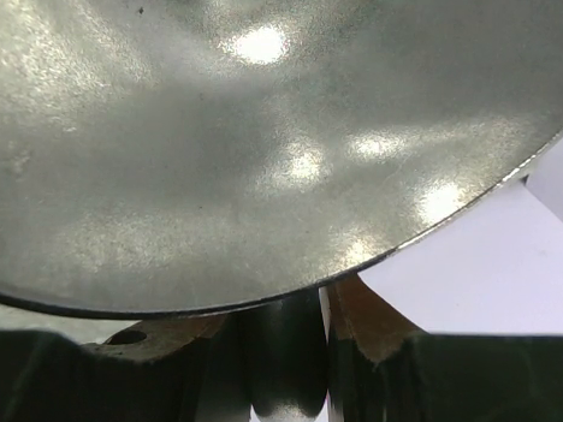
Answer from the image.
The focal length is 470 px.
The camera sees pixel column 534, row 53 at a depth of 6.5 centimetres.
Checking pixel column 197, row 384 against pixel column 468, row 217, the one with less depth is pixel column 197, row 384.
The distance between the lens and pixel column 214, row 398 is 8.3 centimetres.
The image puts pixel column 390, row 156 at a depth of 7.3 centimetres.
